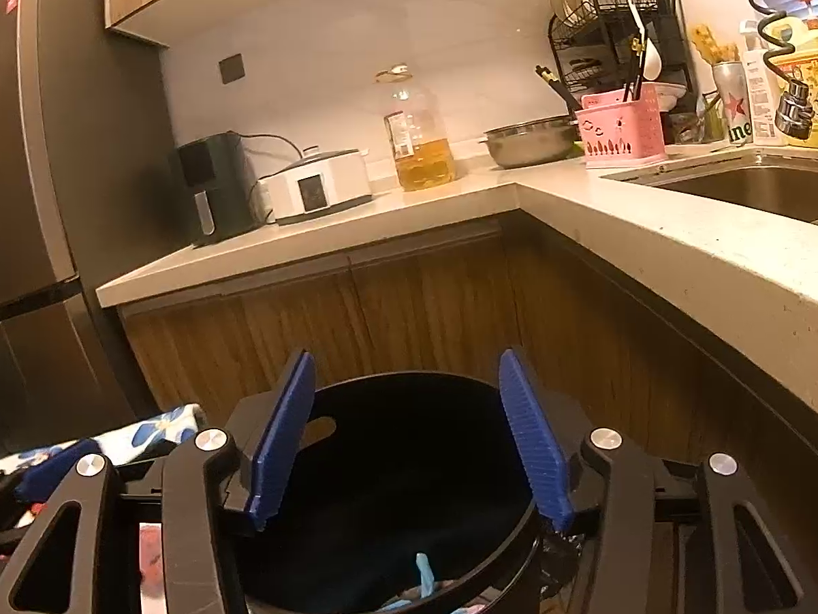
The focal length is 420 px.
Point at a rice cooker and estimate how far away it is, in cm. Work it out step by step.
Pixel: (322, 184)
Edge pixels: (267, 197), (366, 171)
Span in pixels = √((366 - 267)² + (197 - 171)²) = 102 px
Actual span ≈ 26.3 cm
Distance = focal length × actual span / span in pixels = 420 × 26.3 / 102 = 108.3 cm
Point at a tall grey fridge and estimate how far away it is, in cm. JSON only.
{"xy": [75, 95], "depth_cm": 78.6}
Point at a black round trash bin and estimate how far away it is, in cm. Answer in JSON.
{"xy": [416, 470], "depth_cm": 34.0}
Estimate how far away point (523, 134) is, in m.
1.020
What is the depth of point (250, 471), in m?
0.073
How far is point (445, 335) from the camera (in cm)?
81.4
